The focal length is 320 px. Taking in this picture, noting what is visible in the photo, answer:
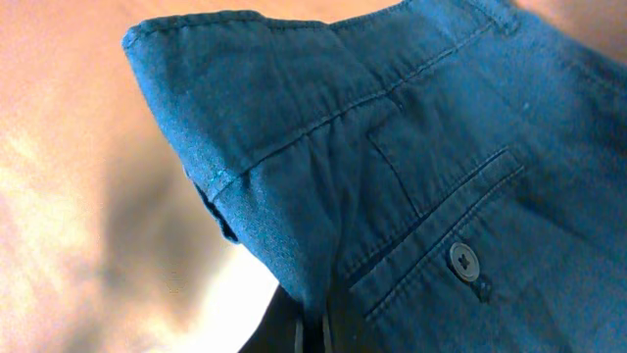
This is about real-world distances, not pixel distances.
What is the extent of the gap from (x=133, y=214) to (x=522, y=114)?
290mm

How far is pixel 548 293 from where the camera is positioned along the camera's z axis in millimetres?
150

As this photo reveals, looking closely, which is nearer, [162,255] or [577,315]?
[577,315]

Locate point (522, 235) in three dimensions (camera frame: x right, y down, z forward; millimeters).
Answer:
(105, 30, 156)

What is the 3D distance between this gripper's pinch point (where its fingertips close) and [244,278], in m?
0.146

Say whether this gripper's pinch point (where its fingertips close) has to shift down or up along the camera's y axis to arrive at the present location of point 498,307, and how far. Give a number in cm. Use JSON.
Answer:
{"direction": "down", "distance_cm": 2.6}

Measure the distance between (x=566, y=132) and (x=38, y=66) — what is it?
1.416 feet

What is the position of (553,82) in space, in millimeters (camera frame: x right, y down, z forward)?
(137, -52, 178)

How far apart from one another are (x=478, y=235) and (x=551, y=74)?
0.350 ft

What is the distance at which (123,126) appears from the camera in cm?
27.4

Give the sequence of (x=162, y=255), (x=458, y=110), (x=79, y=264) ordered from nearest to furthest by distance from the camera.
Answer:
(x=458, y=110) → (x=162, y=255) → (x=79, y=264)

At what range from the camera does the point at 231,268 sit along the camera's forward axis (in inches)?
9.10

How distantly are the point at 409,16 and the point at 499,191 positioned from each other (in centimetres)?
11.5

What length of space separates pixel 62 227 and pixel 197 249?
5.81 inches

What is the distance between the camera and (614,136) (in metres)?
0.165

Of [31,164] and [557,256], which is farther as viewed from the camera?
[31,164]

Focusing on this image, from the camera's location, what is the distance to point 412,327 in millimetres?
130

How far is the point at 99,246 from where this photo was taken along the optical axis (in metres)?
0.271

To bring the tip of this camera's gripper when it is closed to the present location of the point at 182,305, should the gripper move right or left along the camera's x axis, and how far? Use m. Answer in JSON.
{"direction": "left", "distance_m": 0.097}

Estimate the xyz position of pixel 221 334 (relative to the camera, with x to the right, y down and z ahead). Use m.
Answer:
(-0.064, 0.115, 0.228)

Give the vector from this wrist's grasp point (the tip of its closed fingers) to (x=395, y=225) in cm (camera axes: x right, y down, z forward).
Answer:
(3.8, -1.3, 4.6)

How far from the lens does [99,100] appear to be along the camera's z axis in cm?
28.3

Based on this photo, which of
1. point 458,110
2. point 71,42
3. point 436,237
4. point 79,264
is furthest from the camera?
point 71,42

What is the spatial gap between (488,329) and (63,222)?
1.117ft

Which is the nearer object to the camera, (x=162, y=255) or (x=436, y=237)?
(x=436, y=237)

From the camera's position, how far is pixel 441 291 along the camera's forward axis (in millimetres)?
138

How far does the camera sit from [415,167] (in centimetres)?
15.4
